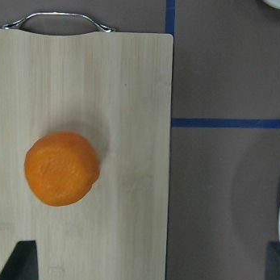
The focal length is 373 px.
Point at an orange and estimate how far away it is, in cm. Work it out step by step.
Location: (61, 168)
Edges: (33, 192), (89, 143)
Size in the image = √((89 − 33)² + (192 − 143)²) = 74 px
Real size ≈ 7.2 cm
Depth = focal length × real size / size in the image = 373 × 7.2 / 74 = 36.3 cm
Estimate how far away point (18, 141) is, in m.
0.399
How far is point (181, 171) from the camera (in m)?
0.420
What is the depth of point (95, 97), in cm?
39.1
